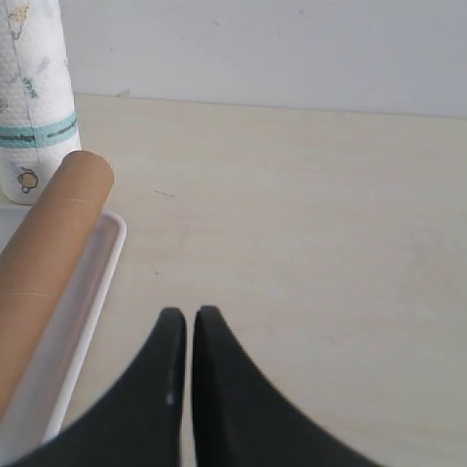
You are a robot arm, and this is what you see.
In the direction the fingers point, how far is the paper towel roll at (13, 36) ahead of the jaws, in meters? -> 0.307 meters
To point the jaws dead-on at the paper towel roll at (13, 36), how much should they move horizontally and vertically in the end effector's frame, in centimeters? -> left: 13.9 centimeters / up: 6.9 centimeters
